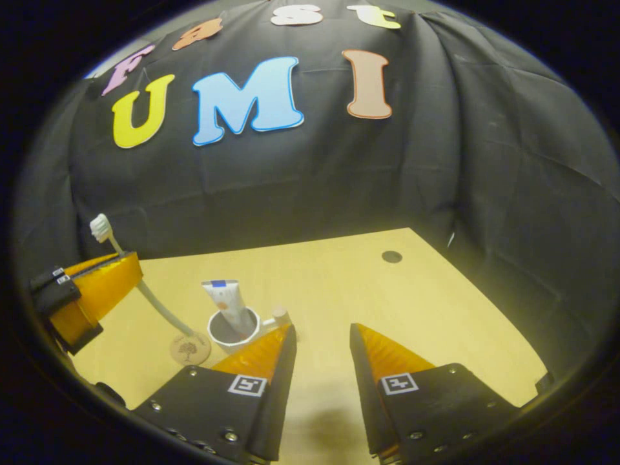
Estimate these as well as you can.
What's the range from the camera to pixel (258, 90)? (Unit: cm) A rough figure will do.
47 cm.
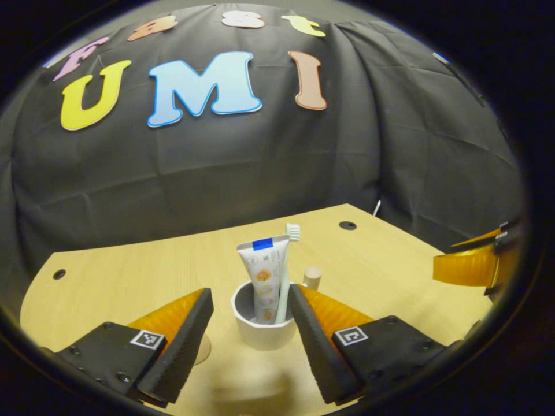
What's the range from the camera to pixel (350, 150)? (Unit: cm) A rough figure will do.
80 cm.
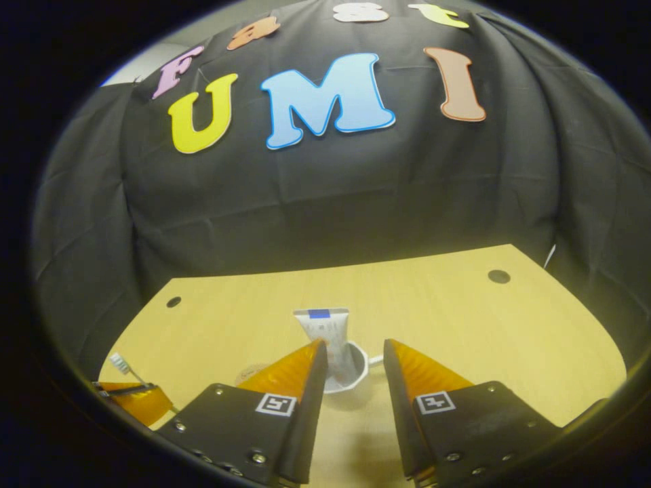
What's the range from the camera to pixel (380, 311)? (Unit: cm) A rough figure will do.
38 cm.
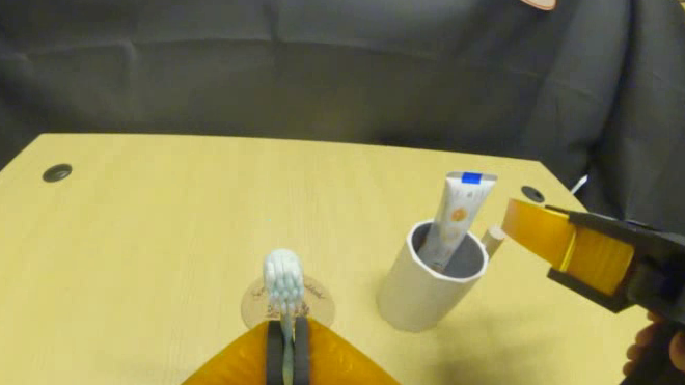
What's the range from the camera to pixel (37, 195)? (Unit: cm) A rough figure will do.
37 cm.
